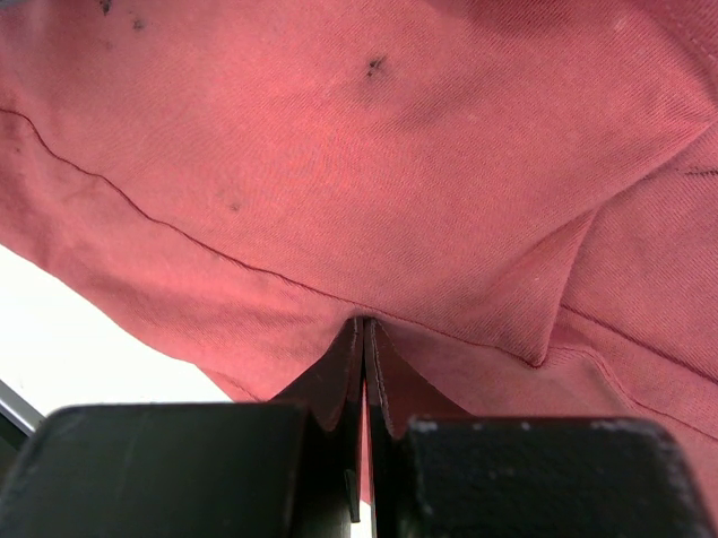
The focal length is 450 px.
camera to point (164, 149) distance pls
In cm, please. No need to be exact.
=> The camera is 15 centimeters from point (164, 149).
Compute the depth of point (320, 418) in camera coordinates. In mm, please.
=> I'd estimate 71 millimeters.
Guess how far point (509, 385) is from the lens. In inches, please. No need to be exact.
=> Somewhere near 5 inches.
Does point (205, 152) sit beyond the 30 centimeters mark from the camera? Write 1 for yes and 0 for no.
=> 0
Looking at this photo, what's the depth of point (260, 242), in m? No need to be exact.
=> Roughly 0.14 meters from the viewpoint.
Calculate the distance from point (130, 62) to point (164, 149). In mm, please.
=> Roughly 27 millimeters.
